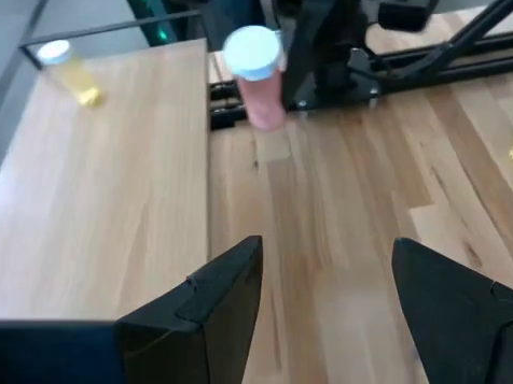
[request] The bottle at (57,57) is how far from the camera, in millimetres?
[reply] 313 mm
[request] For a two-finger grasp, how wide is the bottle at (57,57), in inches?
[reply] 1.1 in
